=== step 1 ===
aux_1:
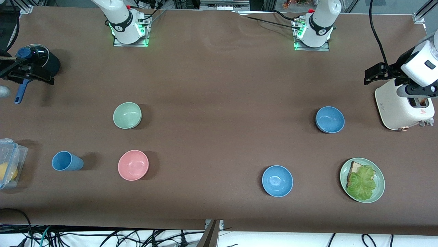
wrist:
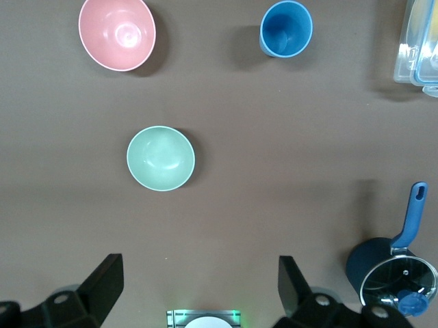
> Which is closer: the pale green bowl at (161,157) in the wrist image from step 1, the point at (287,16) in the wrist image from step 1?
The point at (287,16) in the wrist image from step 1
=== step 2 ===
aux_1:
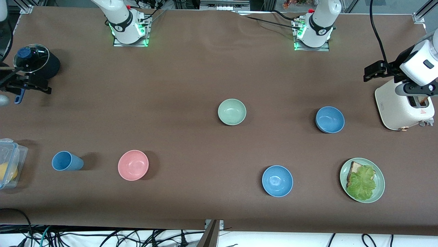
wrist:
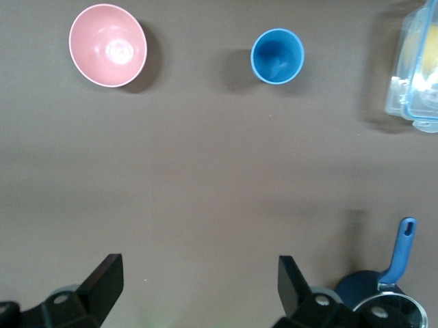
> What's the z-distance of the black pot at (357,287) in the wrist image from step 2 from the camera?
Approx. 58.4 centimeters
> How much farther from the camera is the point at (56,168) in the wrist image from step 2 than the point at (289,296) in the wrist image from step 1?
44.4 centimeters
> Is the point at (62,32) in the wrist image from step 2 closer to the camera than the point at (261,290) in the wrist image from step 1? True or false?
True
